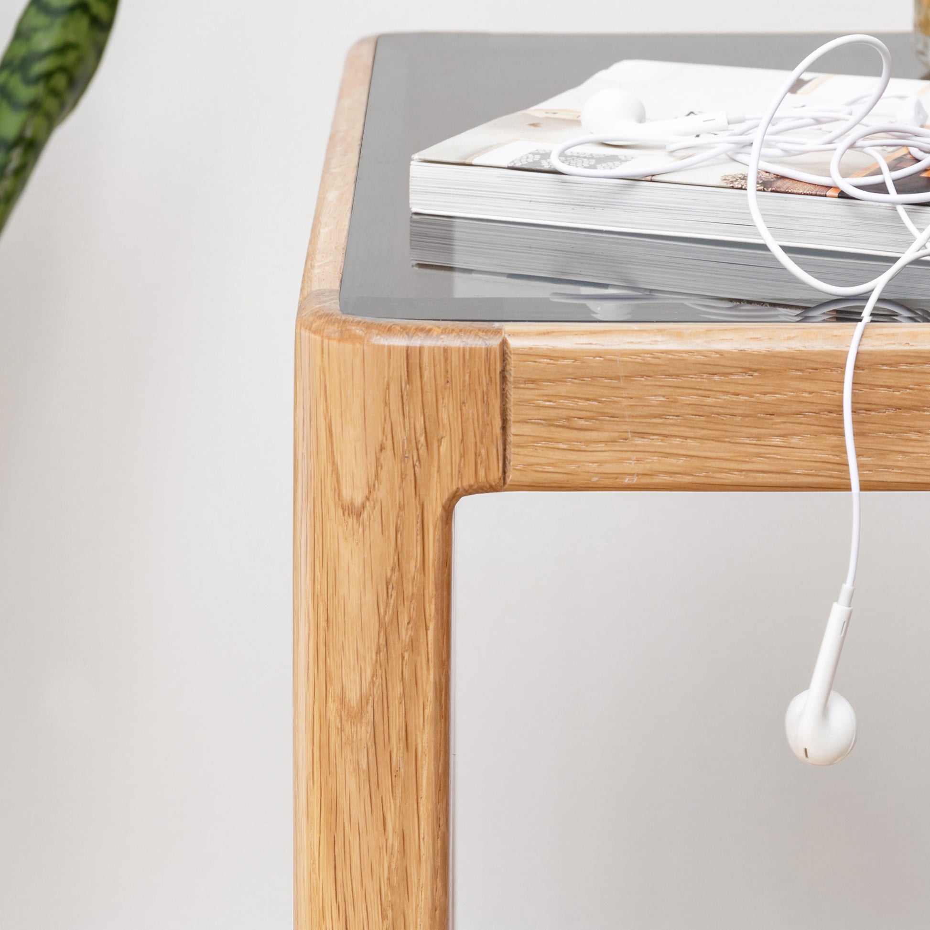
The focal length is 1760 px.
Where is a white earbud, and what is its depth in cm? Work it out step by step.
Position in the image: (822, 704)
Edges: (815, 763), (844, 585)
Apparent size = sqrt((844 - 815)^2 + (763 - 585)^2) = 180 px
Physical size: about 3.8 cm
Distance = focal length * physical size / apparent size = 1760 * 3.8 / 180 = 37.2 cm
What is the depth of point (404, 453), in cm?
35.8
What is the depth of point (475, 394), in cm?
35.7
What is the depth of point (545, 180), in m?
0.42
